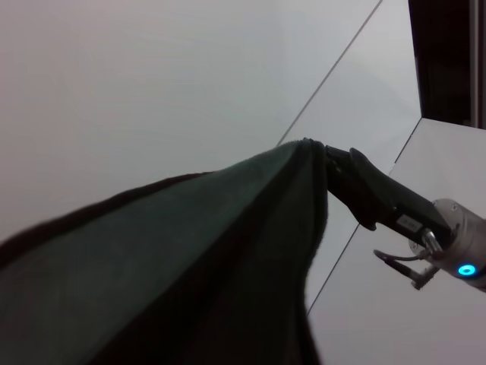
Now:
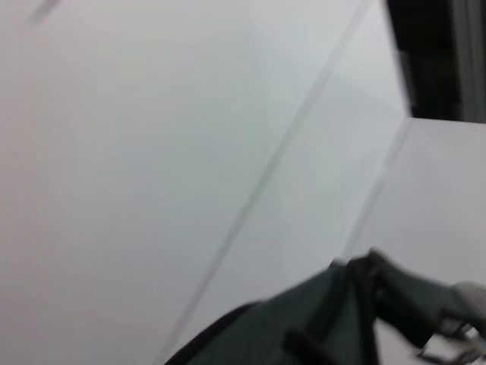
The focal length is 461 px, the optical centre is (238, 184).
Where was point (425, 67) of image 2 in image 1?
[437, 76]
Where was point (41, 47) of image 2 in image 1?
out of view
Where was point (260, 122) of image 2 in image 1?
[272, 92]
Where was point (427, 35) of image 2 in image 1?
[443, 43]
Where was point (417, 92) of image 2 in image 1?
[425, 100]
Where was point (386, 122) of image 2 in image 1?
[398, 115]
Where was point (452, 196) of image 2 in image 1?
[456, 199]
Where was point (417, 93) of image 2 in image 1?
[425, 102]
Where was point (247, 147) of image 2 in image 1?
[255, 116]
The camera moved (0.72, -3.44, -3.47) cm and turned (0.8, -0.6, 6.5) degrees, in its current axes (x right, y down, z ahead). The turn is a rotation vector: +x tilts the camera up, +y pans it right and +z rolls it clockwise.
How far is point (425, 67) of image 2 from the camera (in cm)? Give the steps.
Match in image 1: (437, 76)
Lens distortion: small
With the camera's turn undone = (437, 76) rotated by (-0.8, 0.6, -6.5) degrees = (429, 60)
Parallax in y = 60 - 67 = -7 px, too small to triangulate
Depth by eye ≈ 296.3 cm
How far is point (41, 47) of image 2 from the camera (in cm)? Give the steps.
Match in image 1: out of view, so can't triangulate
Depth by eye ≈ 46.2 cm
